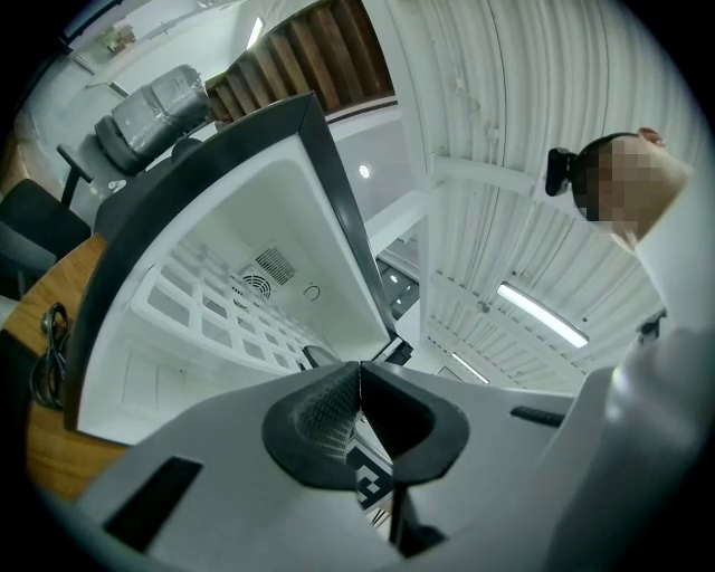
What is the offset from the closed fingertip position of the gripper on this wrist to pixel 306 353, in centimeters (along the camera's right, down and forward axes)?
(-7.5, 3.6, 9.4)

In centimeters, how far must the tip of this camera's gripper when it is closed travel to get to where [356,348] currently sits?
27.4

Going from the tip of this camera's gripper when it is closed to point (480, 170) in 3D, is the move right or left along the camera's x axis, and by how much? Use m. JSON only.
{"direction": "right", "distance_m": 1.053}

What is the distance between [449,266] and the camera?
2520mm

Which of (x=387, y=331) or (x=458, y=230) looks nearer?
(x=387, y=331)

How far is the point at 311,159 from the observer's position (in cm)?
9.0

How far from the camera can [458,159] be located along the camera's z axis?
1244 mm

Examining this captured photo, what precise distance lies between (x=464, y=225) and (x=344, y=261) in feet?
7.272

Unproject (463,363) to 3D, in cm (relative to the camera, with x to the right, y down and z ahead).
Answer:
(296.2, 225.0, 408.0)

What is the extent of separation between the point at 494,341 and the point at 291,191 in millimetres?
3946

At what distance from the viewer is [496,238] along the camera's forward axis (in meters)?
1.552

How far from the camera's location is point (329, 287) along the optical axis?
1.469 ft

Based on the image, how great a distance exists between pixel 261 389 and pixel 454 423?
8.4cm

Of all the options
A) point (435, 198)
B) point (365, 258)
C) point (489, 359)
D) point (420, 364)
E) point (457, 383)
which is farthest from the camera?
point (420, 364)

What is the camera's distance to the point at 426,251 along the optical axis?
2.367 m

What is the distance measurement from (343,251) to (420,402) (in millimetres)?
127

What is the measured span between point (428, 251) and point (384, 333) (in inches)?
90.41

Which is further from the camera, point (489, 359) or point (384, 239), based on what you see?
point (489, 359)

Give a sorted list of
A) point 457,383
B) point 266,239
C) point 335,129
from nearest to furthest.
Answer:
point 457,383 < point 266,239 < point 335,129

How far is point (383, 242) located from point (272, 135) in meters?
1.516

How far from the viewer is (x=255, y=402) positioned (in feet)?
0.187

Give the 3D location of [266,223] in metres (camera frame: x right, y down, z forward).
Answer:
(-0.160, -0.105, 0.264)

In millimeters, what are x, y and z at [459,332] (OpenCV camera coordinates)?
(2419, 1149, 3605)

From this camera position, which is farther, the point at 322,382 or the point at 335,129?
the point at 335,129

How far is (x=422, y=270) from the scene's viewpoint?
279.4 cm

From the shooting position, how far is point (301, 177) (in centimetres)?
9.7

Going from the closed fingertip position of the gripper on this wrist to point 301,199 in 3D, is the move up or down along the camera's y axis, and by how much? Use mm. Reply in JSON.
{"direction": "up", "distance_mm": 118}
